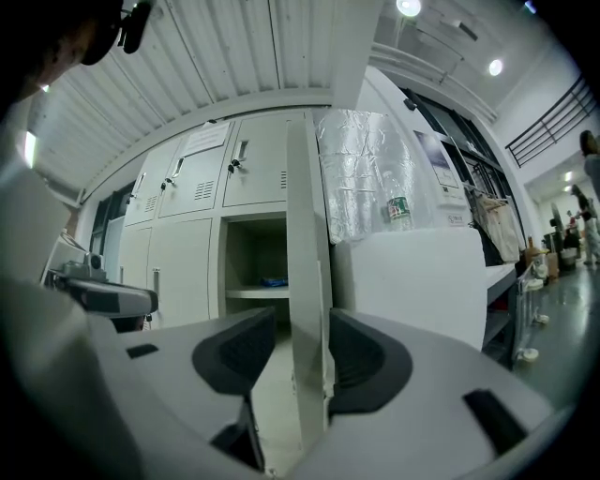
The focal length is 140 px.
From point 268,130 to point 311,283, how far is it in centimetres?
56.7

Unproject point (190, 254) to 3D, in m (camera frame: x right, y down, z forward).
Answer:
(-0.327, 0.042, 0.348)

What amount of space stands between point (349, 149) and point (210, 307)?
2.322 ft

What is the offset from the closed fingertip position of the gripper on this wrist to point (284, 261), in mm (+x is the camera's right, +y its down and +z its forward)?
(-88, 55, 613)

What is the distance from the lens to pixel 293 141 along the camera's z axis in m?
0.13

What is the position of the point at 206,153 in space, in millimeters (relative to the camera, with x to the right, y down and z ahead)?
(-368, -333, 429)

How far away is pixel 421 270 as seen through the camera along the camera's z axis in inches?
10.42

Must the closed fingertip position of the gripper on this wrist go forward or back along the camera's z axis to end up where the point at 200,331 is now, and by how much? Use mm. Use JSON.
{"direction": "back", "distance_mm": 52}

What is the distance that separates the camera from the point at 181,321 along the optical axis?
0.31 meters

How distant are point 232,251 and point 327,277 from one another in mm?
305

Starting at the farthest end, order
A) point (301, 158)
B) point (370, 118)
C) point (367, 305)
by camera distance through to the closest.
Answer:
1. point (370, 118)
2. point (367, 305)
3. point (301, 158)

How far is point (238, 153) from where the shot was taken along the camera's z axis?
1.376 ft

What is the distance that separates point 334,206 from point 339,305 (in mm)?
289

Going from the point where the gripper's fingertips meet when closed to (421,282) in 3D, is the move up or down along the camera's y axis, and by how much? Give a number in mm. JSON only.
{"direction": "down", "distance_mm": 43}

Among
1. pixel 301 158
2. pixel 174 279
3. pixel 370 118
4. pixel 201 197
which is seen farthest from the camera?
pixel 370 118

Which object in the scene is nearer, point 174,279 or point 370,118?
point 174,279

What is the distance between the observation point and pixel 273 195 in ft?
1.25

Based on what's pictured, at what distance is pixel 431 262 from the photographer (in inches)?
10.53

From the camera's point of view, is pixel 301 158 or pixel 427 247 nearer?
pixel 301 158

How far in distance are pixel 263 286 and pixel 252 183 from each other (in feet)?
1.18

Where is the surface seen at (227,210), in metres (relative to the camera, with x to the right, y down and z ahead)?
(-0.217, -0.086, 0.374)

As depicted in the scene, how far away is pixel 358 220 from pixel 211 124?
81.8cm

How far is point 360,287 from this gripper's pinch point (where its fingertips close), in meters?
0.20

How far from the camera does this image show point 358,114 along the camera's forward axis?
0.54 meters

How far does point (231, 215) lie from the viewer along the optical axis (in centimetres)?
37.0

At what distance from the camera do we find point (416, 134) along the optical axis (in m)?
1.01

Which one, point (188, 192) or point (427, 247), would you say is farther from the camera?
point (188, 192)
